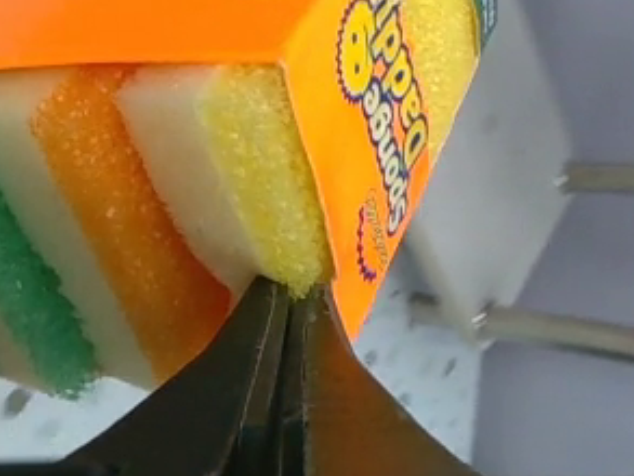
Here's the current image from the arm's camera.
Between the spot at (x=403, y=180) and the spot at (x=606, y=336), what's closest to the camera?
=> spot at (x=403, y=180)
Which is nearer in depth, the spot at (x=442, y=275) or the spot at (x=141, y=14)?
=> spot at (x=141, y=14)
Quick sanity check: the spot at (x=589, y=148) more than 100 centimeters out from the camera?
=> no
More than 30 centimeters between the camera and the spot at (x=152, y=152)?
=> no
